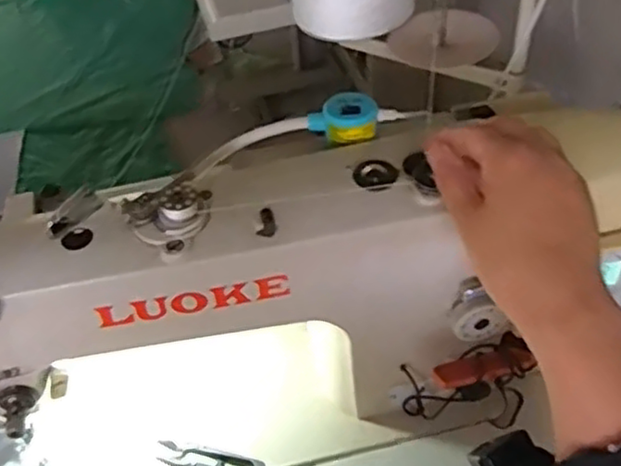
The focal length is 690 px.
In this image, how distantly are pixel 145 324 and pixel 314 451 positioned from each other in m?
0.208

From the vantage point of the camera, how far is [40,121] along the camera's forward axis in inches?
90.95

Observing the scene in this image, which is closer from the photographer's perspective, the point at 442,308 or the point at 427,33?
the point at 442,308

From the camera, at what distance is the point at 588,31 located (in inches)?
39.78

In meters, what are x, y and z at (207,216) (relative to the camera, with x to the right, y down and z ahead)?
(-0.067, -0.010, 0.449)

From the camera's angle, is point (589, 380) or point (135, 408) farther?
point (135, 408)

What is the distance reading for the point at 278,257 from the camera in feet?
1.453

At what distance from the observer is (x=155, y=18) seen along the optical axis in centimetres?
278.5

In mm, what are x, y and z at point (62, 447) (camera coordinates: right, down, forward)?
(-218, 188, 585)

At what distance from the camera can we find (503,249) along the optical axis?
355 mm

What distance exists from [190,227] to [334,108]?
152 millimetres

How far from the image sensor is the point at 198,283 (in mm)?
441

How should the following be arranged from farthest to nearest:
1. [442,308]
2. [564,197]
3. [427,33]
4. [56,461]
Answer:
[427,33] → [56,461] → [442,308] → [564,197]

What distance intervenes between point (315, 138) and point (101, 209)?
6.63 inches

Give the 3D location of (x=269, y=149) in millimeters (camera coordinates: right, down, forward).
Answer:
(-32, -63, 536)

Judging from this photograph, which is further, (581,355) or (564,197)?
(564,197)

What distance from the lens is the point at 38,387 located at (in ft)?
1.586

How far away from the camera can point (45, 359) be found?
0.467 metres

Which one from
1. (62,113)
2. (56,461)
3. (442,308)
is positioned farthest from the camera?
(62,113)

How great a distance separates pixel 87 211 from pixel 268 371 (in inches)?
9.93

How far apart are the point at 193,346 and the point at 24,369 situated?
0.206 m

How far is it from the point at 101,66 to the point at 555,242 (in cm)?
255.5

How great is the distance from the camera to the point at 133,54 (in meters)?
2.681
